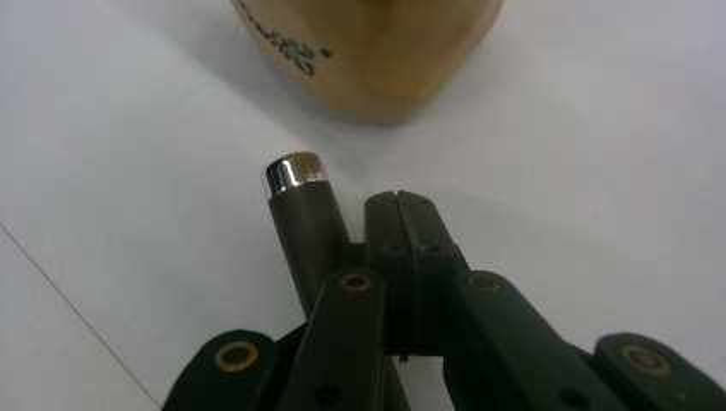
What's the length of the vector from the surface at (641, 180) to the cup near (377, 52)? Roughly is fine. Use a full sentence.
The estimated distance from the cup near (377, 52) to the surface at (641, 180) is 9 cm.
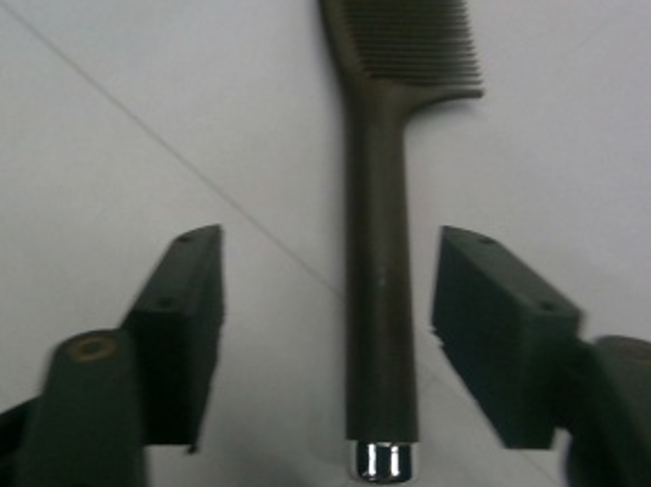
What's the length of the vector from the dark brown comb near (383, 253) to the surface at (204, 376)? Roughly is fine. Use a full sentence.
The estimated distance from the surface at (204, 376) to the dark brown comb near (383, 253) is 7 cm.
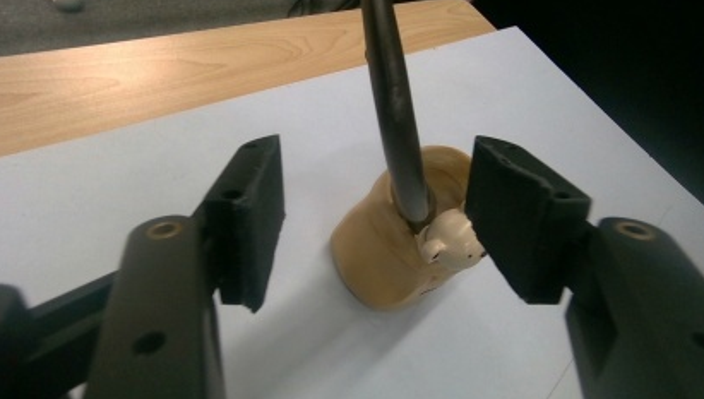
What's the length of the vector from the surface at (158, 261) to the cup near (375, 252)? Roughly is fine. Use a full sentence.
The estimated distance from the cup near (375, 252) to the surface at (158, 261) is 14 cm.
